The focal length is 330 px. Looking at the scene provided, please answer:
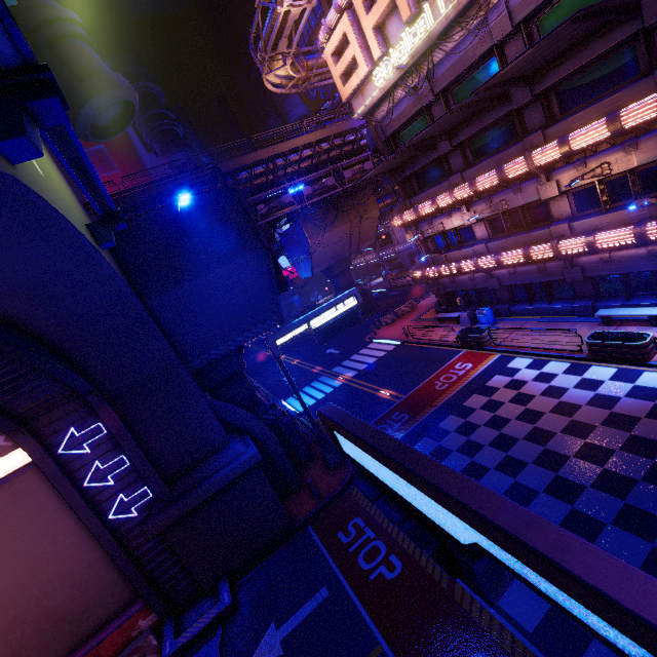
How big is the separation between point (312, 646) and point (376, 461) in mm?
8944

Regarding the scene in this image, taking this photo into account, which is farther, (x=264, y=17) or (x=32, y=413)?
(x=264, y=17)

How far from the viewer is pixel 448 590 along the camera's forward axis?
9.20m

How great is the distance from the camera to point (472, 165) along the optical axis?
784 inches

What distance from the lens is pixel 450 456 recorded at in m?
13.7

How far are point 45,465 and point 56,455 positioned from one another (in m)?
0.38

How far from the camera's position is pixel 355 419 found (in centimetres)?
491

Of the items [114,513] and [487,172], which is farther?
[487,172]

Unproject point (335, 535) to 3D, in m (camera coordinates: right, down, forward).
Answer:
(0.26, 7.99, 12.69)

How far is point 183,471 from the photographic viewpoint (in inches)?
488

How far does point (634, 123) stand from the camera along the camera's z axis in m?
12.7

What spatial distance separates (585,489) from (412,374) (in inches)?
480

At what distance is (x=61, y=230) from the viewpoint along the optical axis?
18.7 ft

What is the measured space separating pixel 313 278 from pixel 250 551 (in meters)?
61.3

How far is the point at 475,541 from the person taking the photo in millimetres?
3086

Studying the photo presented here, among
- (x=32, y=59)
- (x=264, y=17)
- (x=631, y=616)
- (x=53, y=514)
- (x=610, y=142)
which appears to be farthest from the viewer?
(x=264, y=17)

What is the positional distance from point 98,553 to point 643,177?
26468 mm

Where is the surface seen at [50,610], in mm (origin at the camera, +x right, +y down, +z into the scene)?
(-9391, 9530, 11109)

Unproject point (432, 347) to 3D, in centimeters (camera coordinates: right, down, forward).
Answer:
(769, 140, 2425)

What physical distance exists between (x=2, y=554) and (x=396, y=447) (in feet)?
47.0

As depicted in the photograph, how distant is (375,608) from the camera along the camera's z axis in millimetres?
9641

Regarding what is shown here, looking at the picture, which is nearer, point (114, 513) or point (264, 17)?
point (114, 513)

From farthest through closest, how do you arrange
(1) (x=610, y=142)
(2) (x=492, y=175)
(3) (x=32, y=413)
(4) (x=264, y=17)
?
(4) (x=264, y=17) → (2) (x=492, y=175) → (1) (x=610, y=142) → (3) (x=32, y=413)
